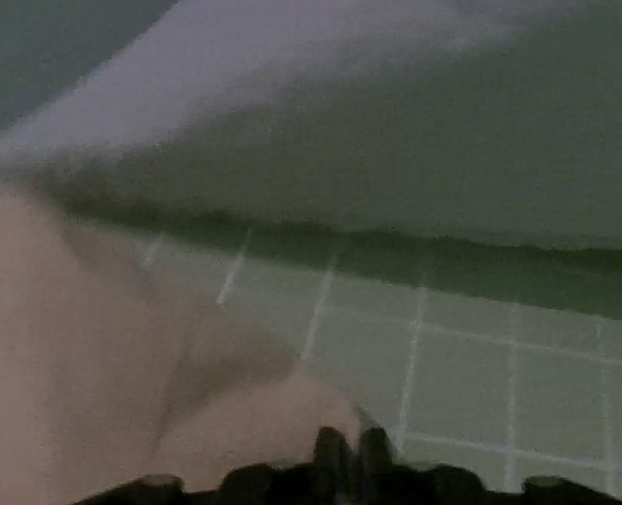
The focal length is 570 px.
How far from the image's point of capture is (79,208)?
24.6 centimetres

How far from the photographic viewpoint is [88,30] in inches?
7.86

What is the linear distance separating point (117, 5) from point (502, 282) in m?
0.187

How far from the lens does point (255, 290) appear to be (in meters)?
0.223

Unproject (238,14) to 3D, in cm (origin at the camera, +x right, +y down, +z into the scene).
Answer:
(-2.5, -7.9, 17.7)

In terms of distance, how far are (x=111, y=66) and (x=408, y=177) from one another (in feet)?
0.401

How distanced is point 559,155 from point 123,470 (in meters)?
0.172

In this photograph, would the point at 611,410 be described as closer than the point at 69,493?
No

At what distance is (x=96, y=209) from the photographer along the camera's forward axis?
24.5 centimetres

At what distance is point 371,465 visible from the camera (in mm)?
102

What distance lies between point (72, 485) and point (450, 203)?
0.529ft

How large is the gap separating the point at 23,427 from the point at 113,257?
87 mm

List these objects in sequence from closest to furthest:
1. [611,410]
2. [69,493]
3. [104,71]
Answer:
[69,493], [611,410], [104,71]

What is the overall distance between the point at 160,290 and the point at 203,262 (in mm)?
22

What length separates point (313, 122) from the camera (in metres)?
0.186

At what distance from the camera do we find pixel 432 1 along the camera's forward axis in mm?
149

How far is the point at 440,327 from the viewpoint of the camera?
209mm

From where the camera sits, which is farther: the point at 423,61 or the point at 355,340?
the point at 355,340

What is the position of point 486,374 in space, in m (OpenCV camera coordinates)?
(0.063, 0.043, 0.194)

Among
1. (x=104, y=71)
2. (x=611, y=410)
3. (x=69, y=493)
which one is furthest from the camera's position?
(x=104, y=71)

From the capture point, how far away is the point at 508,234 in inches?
8.45

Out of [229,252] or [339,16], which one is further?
[229,252]

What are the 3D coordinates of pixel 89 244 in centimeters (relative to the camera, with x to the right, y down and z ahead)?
(-9.9, -0.5, 24.1)
